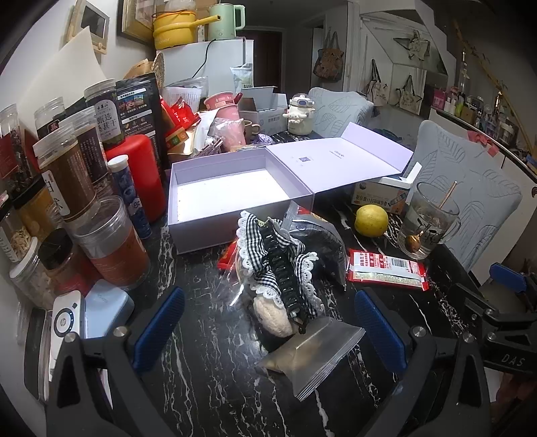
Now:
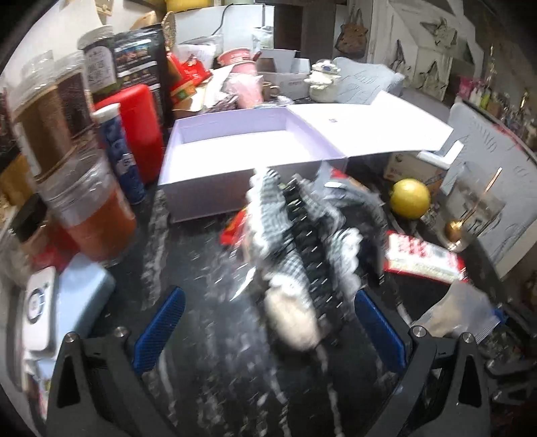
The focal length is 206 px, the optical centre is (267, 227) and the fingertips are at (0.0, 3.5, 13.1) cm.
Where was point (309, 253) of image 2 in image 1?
[280, 271]
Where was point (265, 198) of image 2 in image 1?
[249, 235]
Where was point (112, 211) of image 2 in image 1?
[130, 247]
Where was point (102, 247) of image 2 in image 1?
[123, 276]
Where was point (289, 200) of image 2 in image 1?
[265, 235]
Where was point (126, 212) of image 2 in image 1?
[141, 247]
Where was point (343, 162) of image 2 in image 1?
[311, 198]
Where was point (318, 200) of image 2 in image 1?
[285, 234]
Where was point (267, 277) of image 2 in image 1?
[253, 289]
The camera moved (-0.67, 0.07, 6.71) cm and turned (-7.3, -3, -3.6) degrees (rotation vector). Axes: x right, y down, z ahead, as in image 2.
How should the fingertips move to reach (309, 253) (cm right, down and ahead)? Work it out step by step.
In image 1: (280, 271)
Lens distortion: too large to triangulate
Estimated depth ≈ 13.8 cm
Right of the camera = (x - centre x) × depth / focal length = (309 - 267) × 13.8 / 206 = 2.8 cm
Down from the camera = (y - centre y) × depth / focal length = (253 - 227) × 13.8 / 206 = 1.7 cm
Offset = (right, down, depth) - fingertips = (2.8, 1.7, 13.8) - (0.0, 3.5, 13.1) = (2.8, -1.8, 0.7) cm
Between the fingers? maybe
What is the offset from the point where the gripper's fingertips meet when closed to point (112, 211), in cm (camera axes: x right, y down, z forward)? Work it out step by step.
In image 1: (130, 247)
Lens distortion: too large to triangulate
Estimated depth ≈ 16.4 cm
Right of the camera ≈ -15.5 cm
Down from the camera ≈ -1.6 cm
Offset = (right, down, depth) - fingertips = (-15.5, -1.6, 16.4) - (0.0, 3.5, 13.1) = (-15.5, -5.1, 3.3) cm
Between the fingers? no
